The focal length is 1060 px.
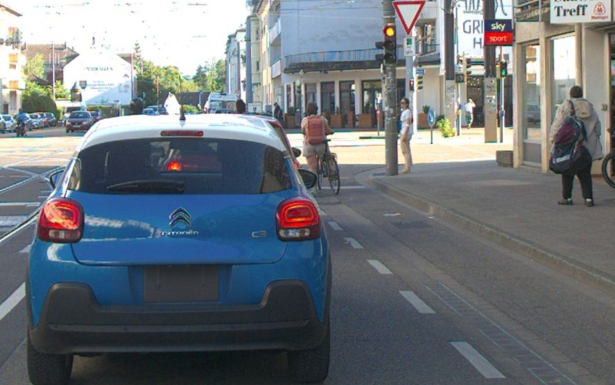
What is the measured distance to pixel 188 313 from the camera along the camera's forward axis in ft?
18.2

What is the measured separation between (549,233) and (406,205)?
558 centimetres

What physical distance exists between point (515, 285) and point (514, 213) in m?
4.92

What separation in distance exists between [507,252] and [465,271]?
1.39 metres

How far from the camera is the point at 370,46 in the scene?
2913 inches

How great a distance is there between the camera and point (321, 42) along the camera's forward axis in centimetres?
7355

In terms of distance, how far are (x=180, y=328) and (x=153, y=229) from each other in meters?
0.51

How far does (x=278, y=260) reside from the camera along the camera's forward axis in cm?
565

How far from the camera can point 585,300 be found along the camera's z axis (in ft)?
28.2

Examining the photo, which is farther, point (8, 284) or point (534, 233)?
point (534, 233)

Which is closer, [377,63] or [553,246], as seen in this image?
[553,246]

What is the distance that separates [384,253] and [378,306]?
3311 millimetres

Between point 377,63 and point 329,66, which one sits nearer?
point 329,66

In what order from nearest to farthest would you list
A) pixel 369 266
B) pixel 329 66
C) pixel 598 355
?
1. pixel 598 355
2. pixel 369 266
3. pixel 329 66

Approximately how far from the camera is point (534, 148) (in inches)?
878

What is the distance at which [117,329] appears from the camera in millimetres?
5482

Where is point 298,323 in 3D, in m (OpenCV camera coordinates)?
(-0.04, 0.65, 5.65)

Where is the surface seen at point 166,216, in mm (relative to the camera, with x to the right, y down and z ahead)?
(-741, 116, 5585)

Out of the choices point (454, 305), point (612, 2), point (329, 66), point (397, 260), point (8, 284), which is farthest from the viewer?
point (329, 66)

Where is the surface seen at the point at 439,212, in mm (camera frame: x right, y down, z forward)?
(1949, 274, 15723)

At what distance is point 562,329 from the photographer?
24.8ft

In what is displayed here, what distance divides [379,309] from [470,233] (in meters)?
5.07

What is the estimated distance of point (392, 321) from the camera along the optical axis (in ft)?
26.1
